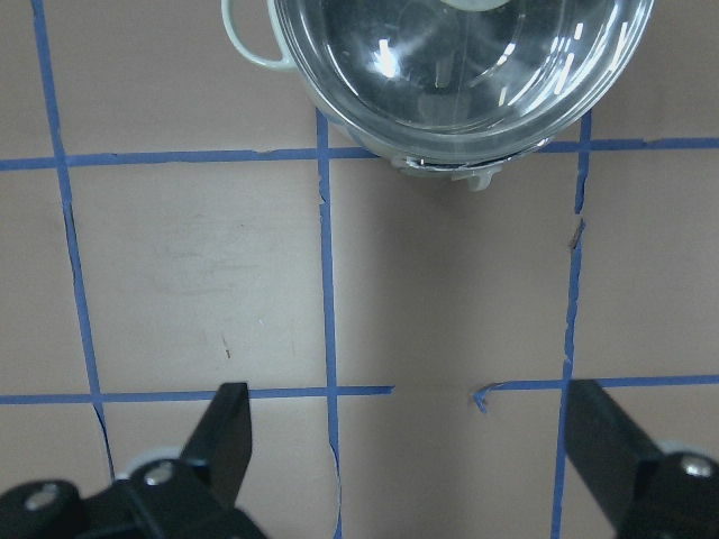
From the camera, how far is the lid at pixel (x=453, y=81)? Answer in inches. No need to be exact.
17 inches
The lid at pixel (x=453, y=81) left of the gripper? Reply YES or NO.
NO
wrist camera: gripper needs up or down to point at the lid at pixel (x=453, y=81)?
up
